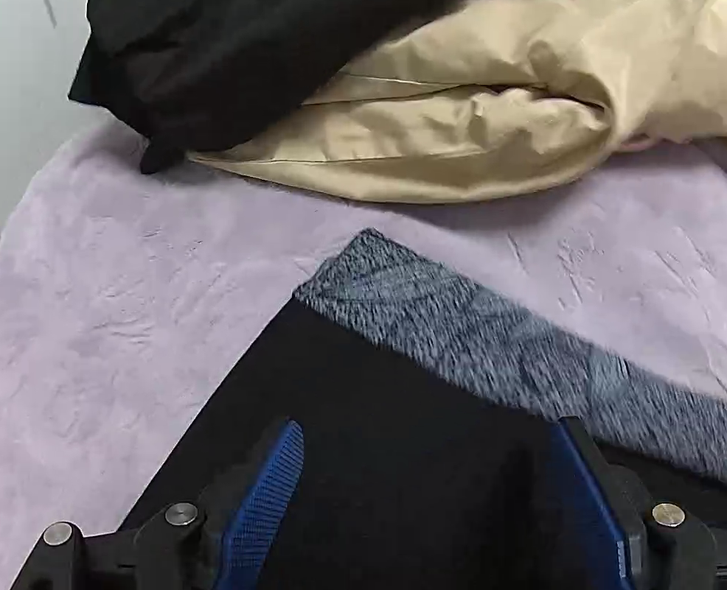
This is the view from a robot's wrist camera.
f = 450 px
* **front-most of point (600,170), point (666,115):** Point (666,115).
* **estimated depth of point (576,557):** 12.4 cm.
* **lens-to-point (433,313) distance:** 16.5 cm.
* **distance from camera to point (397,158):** 19.3 cm.
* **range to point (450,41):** 16.5 cm.
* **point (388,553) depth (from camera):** 12.8 cm.
